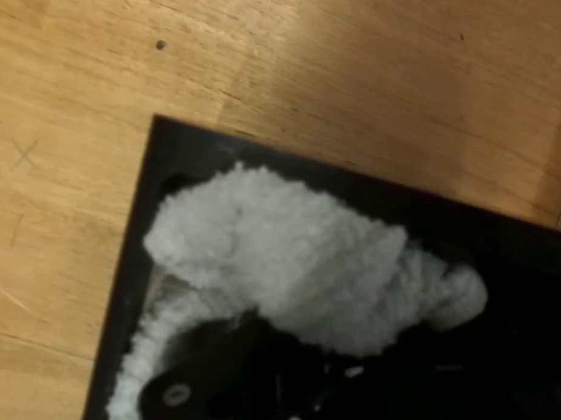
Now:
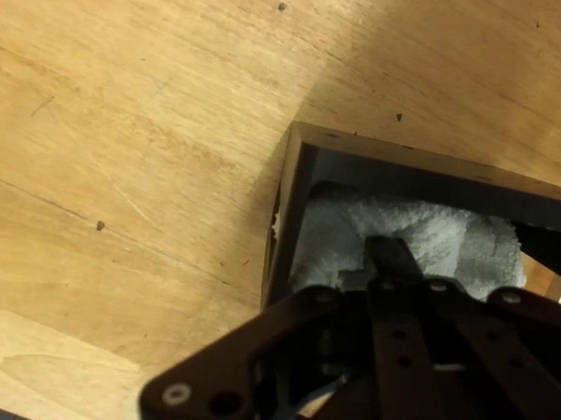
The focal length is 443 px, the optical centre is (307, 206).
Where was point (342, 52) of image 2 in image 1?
[239, 89]
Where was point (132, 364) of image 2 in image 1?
out of view
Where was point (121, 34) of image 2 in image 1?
out of view
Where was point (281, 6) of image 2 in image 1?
[159, 44]
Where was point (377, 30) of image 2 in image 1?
[277, 60]
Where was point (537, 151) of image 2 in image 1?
[483, 178]
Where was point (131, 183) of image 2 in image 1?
[3, 269]
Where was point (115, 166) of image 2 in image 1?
out of view
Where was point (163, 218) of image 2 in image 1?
[48, 307]
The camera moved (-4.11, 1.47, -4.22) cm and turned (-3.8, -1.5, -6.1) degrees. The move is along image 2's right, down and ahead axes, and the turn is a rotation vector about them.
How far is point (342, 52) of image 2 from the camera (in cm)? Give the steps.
In image 1: (239, 89)
Lens distortion: small
Corrected for the turn = (239, 89) rotated by (3.8, 1.5, 6.1) degrees = (264, 51)
Parallax in x = 264 - 342 = -78 px
Pixels from centre = 264 - 307 = -43 px
Depth = (focal length * move right - pixels from centre * move ahead) / parallax = (443 * (-4.11) - (-43) * (-4.22)) / (-78) = (-1820.73 - 181.46) / (-78) = -2002.19 / (-78) = 25.7 cm
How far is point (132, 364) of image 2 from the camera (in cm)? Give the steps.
In image 1: out of view, so can't triangulate
Depth ≈ 29.6 cm
